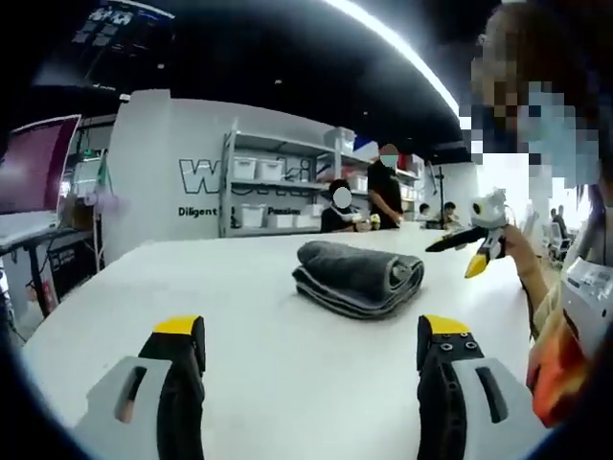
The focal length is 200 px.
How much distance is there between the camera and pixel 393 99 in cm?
259.4

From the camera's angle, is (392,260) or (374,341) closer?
(374,341)

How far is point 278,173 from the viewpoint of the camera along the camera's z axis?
2336 millimetres

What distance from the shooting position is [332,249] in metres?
0.314

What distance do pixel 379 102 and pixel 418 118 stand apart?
980mm

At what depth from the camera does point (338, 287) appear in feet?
0.901

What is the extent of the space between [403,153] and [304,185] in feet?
12.479

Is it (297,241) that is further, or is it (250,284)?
(297,241)

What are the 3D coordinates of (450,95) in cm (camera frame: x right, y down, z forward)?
(197.3, -188.2, 184.5)

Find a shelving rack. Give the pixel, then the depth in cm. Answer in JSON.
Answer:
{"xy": [278, 182], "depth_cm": 231.1}

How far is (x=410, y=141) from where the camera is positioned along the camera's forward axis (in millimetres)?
4076

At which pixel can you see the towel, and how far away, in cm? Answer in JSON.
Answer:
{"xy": [357, 275], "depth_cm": 25.6}

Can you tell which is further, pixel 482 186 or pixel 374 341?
pixel 482 186

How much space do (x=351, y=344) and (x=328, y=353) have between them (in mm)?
30

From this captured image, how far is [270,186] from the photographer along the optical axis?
2.916m

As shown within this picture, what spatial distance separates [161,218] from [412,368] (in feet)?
9.233

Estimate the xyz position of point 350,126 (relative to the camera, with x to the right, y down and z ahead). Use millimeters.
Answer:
(791, -2032, 3558)

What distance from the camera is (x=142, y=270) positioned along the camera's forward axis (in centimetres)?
37.6

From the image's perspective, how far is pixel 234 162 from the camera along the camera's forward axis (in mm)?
2043
